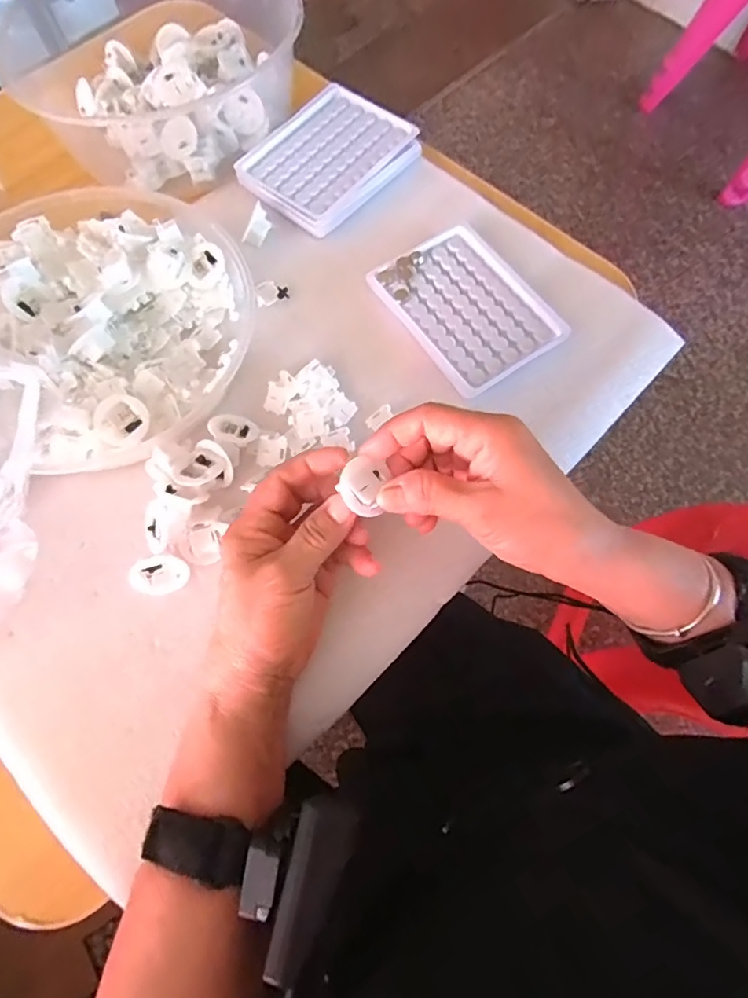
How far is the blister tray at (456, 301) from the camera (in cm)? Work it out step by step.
Endpoints: (416, 247), (519, 368)
True size ≈ 11.9 cm
Size in the image = √((519 - 416)² + (368 - 247)²) = 159 px
Focal length ≈ 520 px
Depth = focal length · true size / size in the image = 520 · 11.9 / 159 = 38.9 cm
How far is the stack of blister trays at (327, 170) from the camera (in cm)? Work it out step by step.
Endpoints: (272, 208), (385, 110)
True size ≈ 12.4 cm
Size in the image = √((385 - 272)² + (208 - 110)²) = 150 px
Depth = focal length · true size / size in the image = 520 · 12.4 / 150 = 43.0 cm
